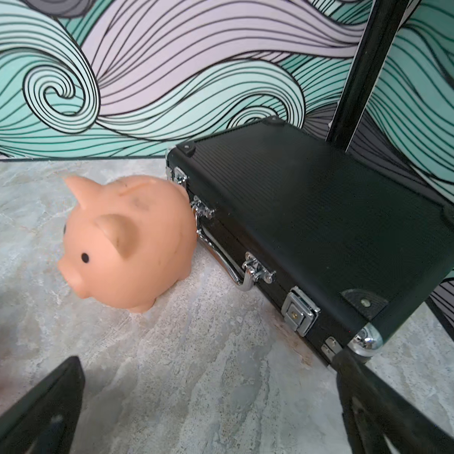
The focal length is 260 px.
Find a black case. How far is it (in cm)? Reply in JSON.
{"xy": [345, 246], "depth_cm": 23.8}
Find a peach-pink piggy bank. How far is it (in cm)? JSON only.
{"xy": [130, 233], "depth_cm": 19.1}
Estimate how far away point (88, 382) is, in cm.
20.8
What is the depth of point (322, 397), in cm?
21.1
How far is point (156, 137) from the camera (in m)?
0.47
